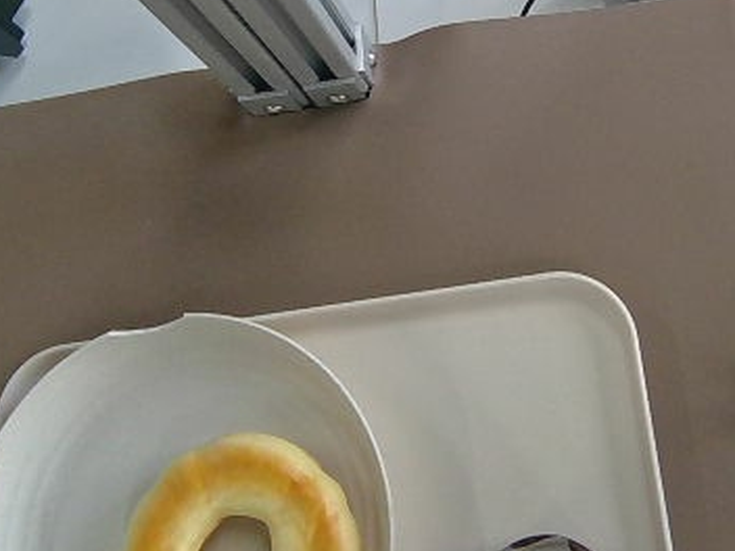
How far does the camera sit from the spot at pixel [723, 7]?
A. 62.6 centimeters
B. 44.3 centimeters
B.
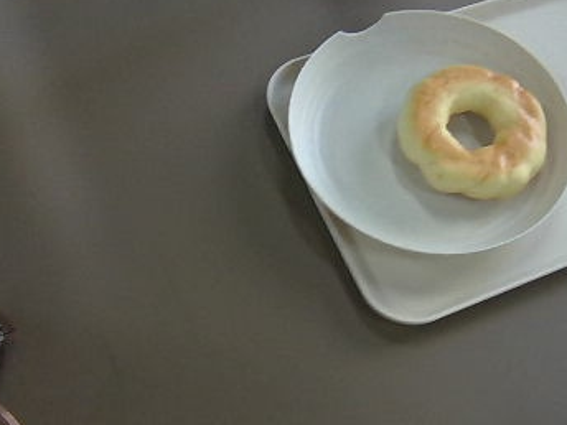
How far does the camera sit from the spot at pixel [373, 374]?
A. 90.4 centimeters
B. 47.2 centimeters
B.
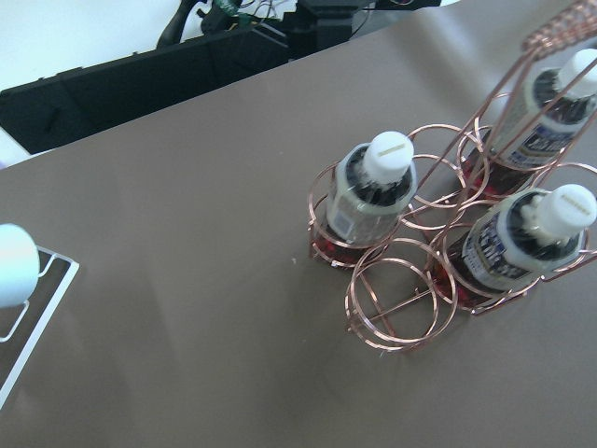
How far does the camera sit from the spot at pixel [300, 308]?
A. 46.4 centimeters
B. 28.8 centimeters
A.
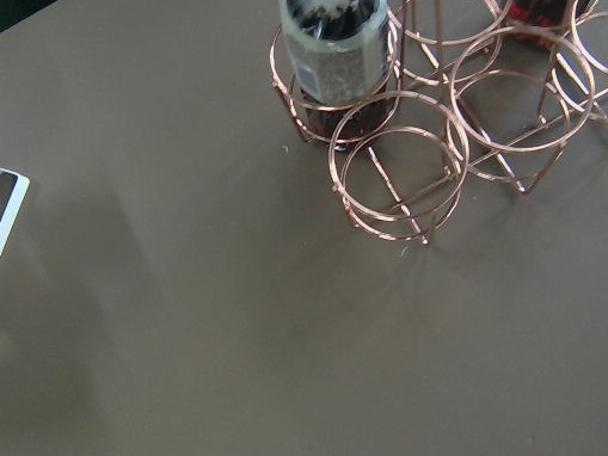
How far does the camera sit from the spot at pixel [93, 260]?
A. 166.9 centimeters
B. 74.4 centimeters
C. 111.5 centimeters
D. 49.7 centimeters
D.
